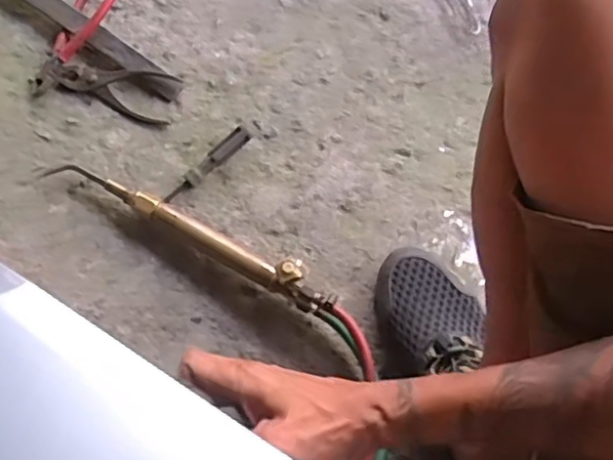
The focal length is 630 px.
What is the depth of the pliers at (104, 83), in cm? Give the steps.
Edges: (32, 96), (169, 121)
Real size across the line of sight ≈ 16.8 cm
Size in the image = √((169 − 32)² + (121 − 96)²) = 139 px
Depth = focal length × real size ÷ size in the image = 630 × 16.8 ÷ 139 = 76.1 cm
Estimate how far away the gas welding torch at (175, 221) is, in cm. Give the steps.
Edges: (61, 166), (332, 306)
Real size across the line of sight ≈ 32.9 cm
Size in the image = √((332 − 61)² + (306 − 166)²) = 305 px
Depth = focal length × real size ÷ size in the image = 630 × 32.9 ÷ 305 = 68.0 cm
